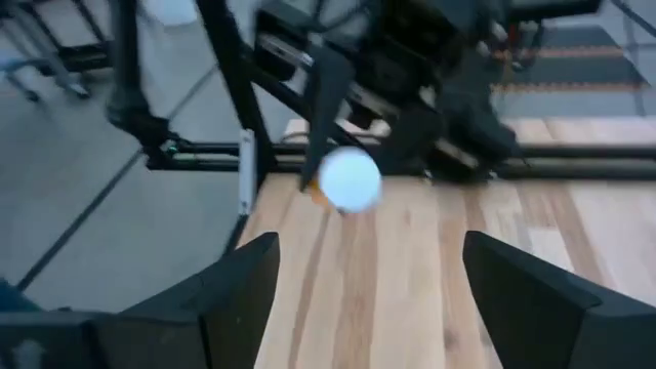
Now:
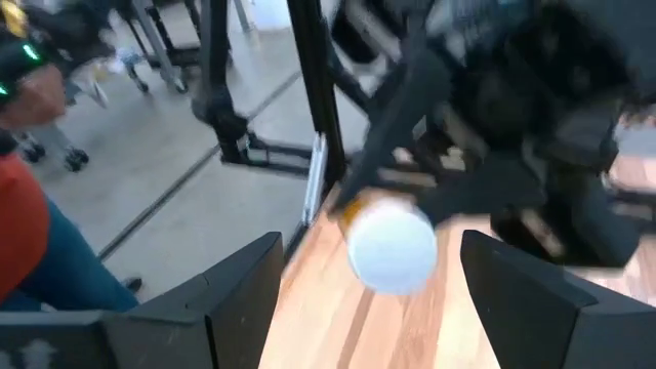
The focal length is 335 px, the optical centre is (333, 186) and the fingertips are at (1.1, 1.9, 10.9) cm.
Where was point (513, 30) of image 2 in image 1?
[379, 18]
